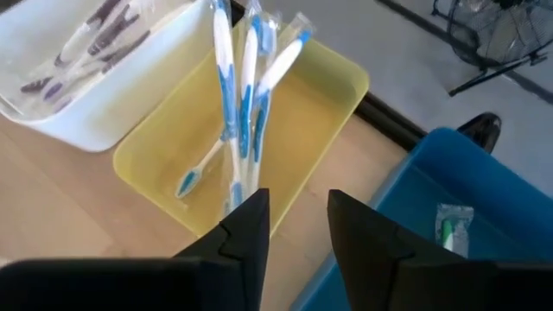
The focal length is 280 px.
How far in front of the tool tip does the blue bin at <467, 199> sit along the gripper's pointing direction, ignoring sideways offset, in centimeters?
13.3cm

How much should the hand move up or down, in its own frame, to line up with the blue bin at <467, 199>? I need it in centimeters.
7.5cm down

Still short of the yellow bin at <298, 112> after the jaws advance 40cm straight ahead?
no

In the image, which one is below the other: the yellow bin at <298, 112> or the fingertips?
the fingertips

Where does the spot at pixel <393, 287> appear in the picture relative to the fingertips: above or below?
below

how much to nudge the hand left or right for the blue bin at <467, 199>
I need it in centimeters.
16.9cm to the right

